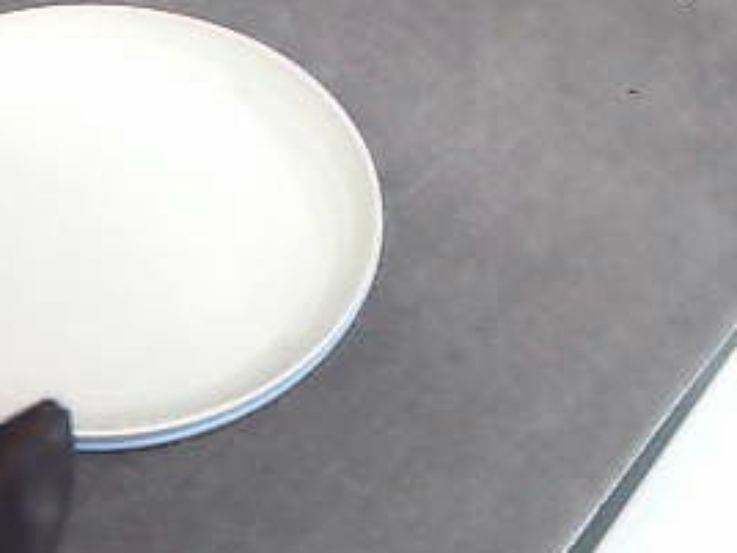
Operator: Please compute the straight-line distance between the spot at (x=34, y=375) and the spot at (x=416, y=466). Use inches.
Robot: roughly 6 in
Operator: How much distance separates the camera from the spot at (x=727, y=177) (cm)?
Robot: roughly 58 cm
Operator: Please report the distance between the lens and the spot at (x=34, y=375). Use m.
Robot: roughly 0.48 m
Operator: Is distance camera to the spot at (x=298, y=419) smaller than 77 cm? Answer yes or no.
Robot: yes
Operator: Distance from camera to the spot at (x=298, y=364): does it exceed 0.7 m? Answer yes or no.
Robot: no
